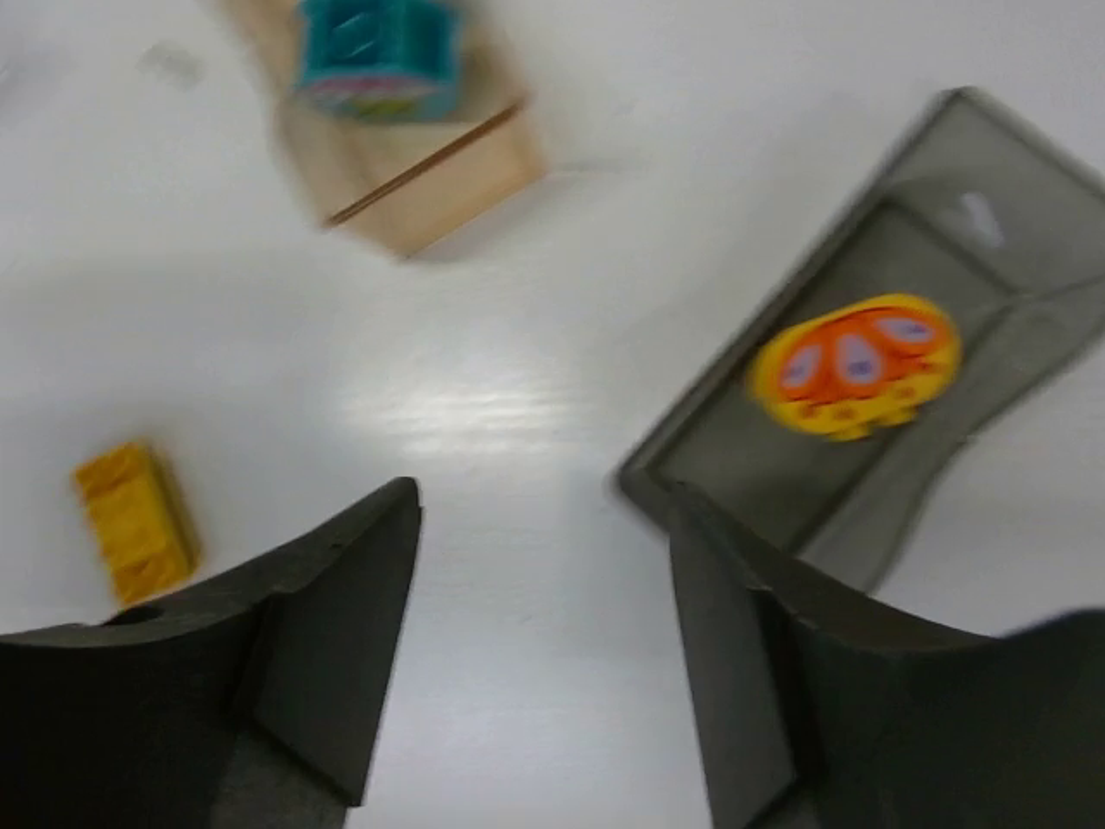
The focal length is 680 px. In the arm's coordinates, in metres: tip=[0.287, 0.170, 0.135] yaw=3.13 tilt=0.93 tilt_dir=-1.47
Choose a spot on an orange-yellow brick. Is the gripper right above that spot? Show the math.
Orange-yellow brick: pixel (147, 553)
Where the gripper would land: (604, 474)
Gap right in the picture ≈ -0.185 m
Gap up in the picture ≈ -0.033 m
Picture right, in the arm's axes = (cos(yaw), sin(yaw)) = (cos(3.13), sin(3.13)) = (-1.000, 0.012)
Picture up, in the arm's axes = (-sin(yaw), cos(yaw)) = (-0.012, -1.000)
Move = gap right * picture right + gap up * picture up = -0.185 * (-1.000, 0.012) + (-0.033) * (-0.012, -1.000) = (0.185, 0.031) m
Goal = tip + move = (0.287, 0.170) + (0.185, 0.031) = (0.472, 0.201) m
Distance to move = sqrt(0.185^2 + 0.031^2) = 0.188 m
Lined up (within 0.02 m)? 0.188 >= 0.02, so no
